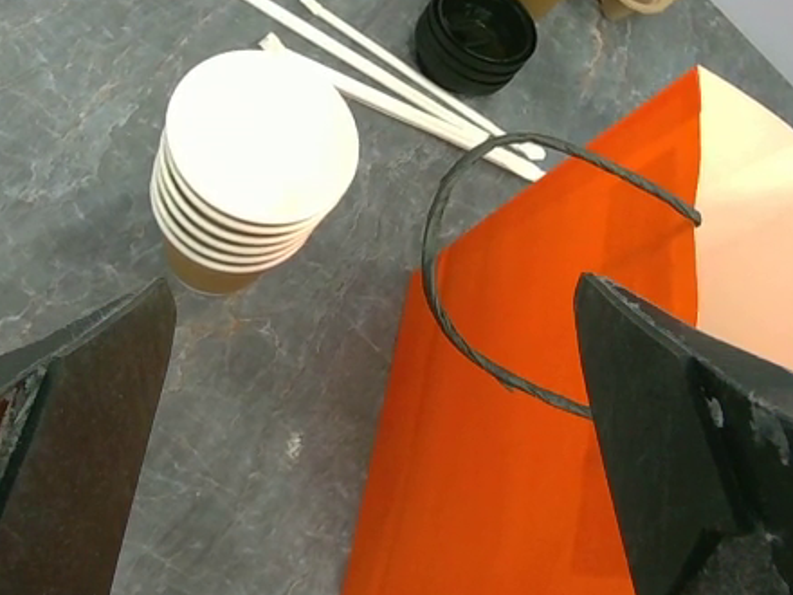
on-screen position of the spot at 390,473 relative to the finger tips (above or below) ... below
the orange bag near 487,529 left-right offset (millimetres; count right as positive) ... 45
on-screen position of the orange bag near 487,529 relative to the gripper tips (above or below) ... below
